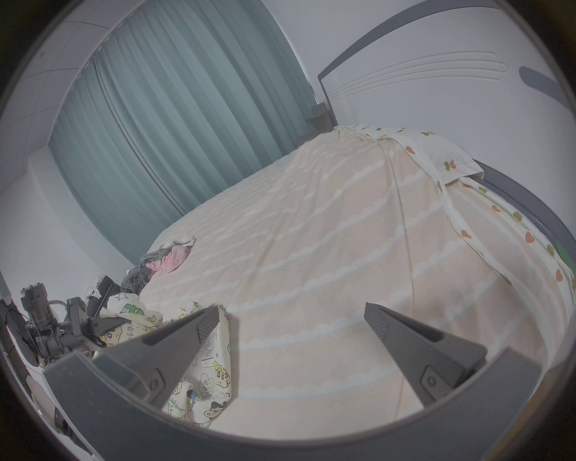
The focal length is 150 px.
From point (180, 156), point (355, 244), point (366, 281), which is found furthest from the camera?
point (180, 156)

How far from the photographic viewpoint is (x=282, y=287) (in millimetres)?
281

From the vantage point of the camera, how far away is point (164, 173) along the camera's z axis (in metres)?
1.274

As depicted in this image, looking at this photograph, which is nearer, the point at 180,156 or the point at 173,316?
the point at 173,316

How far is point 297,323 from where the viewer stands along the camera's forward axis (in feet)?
0.720

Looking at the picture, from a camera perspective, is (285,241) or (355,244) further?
(285,241)

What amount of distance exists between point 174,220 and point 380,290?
2.036 meters

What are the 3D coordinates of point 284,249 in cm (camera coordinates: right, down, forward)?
(-0.6, 4.2, 34.4)

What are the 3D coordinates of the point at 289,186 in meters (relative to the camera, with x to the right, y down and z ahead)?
(0.008, -0.164, 0.560)

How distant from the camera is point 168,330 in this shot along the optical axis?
0.048 meters

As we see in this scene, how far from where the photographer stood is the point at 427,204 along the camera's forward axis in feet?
0.676

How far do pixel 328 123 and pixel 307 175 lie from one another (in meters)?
0.892

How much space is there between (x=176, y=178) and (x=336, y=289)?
1.750m

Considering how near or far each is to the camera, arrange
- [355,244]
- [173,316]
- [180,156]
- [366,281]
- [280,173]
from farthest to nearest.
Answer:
[180,156] → [280,173] → [173,316] → [355,244] → [366,281]

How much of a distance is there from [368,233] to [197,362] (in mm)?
392

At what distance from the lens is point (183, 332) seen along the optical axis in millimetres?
54

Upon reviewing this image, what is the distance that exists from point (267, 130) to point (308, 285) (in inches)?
55.88

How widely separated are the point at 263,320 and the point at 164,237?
53.78 inches

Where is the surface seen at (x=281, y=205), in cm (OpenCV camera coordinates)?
(-1.9, -8.5, 50.9)

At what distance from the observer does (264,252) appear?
367mm

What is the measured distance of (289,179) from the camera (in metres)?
0.603

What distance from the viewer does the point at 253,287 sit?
0.309 meters
